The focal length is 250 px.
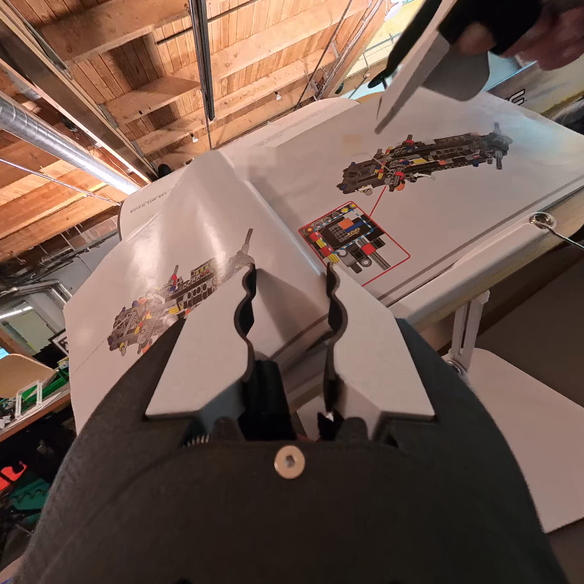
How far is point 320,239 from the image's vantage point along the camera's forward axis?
0.18 metres

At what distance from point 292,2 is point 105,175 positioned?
3651 millimetres

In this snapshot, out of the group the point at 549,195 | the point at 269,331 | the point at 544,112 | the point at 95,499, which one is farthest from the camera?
the point at 544,112

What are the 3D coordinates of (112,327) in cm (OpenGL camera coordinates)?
(-14.4, -2.9, -19.6)

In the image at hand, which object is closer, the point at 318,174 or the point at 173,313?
the point at 173,313

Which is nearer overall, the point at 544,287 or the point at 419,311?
the point at 419,311

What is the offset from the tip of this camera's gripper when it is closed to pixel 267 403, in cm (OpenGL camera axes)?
(-1.0, -6.2, 5.0)

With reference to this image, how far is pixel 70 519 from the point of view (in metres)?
0.04

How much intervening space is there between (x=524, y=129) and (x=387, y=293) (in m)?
0.20

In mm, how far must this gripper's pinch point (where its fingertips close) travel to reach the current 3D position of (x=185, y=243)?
94

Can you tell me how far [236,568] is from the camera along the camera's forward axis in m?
0.04

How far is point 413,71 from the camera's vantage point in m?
0.17

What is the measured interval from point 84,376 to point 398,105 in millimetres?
320

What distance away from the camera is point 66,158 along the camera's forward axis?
2.70m

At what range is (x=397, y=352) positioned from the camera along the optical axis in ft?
0.26

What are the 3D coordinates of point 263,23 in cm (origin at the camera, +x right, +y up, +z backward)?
(-41.8, 394.4, -360.0)

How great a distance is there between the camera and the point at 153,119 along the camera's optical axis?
4323 mm

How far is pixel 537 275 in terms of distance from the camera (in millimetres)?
362

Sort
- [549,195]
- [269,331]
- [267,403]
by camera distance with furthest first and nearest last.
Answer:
[549,195] > [269,331] > [267,403]

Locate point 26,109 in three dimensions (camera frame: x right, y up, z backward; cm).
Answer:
(-223.8, 153.5, -206.6)

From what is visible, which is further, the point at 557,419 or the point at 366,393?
the point at 557,419

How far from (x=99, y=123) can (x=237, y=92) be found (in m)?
3.04

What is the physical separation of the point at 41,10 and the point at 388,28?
5429mm

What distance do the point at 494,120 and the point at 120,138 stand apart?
451.3 centimetres

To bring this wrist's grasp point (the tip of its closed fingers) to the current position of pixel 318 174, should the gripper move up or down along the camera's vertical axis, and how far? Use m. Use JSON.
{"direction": "up", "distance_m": 0.088}

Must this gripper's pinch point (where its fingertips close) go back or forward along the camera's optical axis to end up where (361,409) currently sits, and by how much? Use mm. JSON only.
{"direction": "back", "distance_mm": 86}

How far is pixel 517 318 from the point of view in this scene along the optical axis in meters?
0.32
